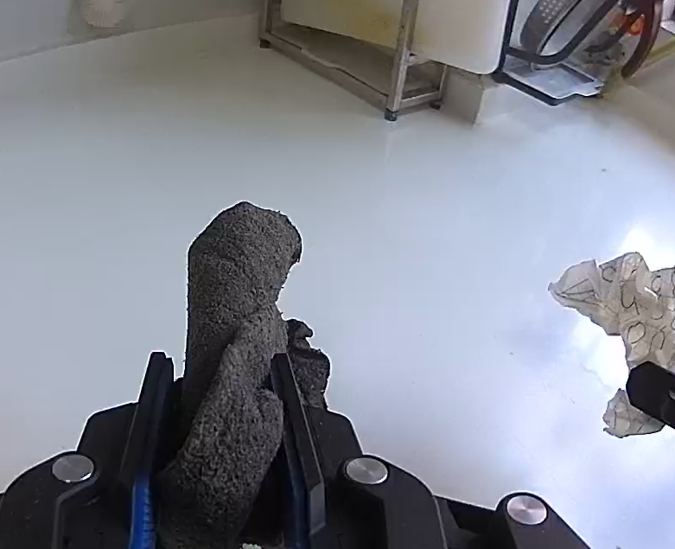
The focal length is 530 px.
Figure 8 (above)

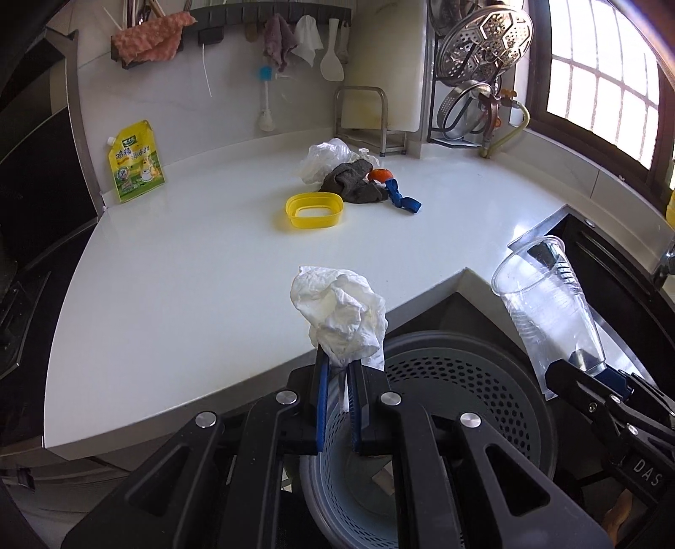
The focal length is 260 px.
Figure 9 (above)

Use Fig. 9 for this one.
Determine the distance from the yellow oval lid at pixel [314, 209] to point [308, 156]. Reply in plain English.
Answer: They're about 7.8cm apart.
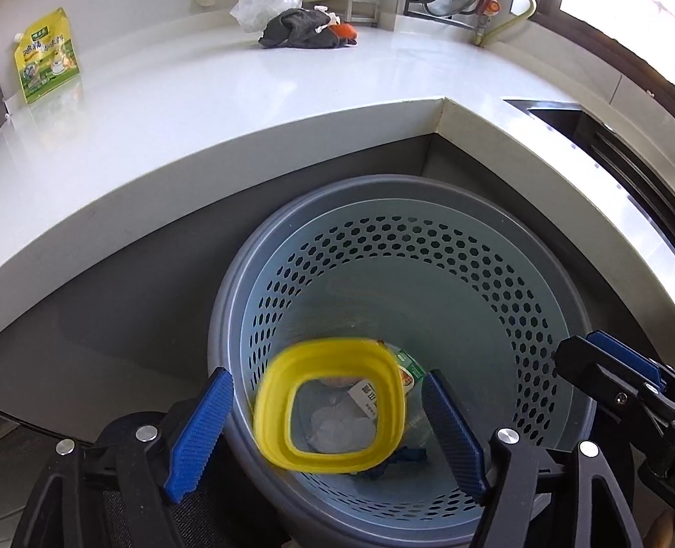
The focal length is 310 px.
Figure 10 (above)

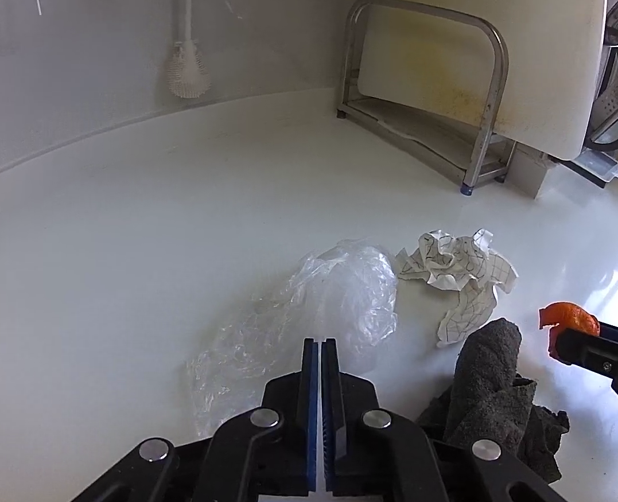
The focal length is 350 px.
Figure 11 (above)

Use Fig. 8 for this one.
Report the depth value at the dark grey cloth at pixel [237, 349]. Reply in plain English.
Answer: Estimated at 10.3cm.
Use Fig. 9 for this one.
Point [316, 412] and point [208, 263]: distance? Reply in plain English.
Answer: That's roughly 23.8cm.
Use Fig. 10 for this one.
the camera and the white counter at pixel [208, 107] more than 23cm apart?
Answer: No.
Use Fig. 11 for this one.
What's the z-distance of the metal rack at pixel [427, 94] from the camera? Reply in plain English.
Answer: Its depth is about 32.2cm.
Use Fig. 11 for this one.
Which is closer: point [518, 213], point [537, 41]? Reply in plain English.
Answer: The nearer one is point [537, 41].
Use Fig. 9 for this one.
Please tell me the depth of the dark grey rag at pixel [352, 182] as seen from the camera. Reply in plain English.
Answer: Somewhere near 33.9cm.
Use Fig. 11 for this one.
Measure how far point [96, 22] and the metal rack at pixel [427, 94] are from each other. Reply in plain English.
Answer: Straight line: 33.9cm.
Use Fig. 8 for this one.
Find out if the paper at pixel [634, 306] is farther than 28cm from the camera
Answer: No.
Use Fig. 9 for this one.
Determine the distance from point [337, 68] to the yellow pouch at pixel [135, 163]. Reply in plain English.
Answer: roughly 55.2cm
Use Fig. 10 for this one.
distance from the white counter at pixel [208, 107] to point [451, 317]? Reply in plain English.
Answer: Close to 30.7cm.
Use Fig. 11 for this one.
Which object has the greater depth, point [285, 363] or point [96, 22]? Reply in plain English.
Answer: The more distant is point [96, 22].
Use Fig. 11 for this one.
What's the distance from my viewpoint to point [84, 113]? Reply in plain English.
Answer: Somewhere near 28.4cm.
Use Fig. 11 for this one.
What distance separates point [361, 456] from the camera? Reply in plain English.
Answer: Close to 7.0cm.
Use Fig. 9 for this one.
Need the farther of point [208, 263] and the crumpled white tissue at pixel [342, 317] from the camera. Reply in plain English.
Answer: Point [208, 263] is further.
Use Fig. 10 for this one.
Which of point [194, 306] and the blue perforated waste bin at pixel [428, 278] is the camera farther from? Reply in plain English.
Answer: The blue perforated waste bin at pixel [428, 278] is the more distant one.
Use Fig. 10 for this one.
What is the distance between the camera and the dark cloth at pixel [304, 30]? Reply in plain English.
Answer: The dark cloth at pixel [304, 30] sits about 26.7cm away.
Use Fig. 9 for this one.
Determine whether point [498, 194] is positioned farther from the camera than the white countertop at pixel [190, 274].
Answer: Yes.
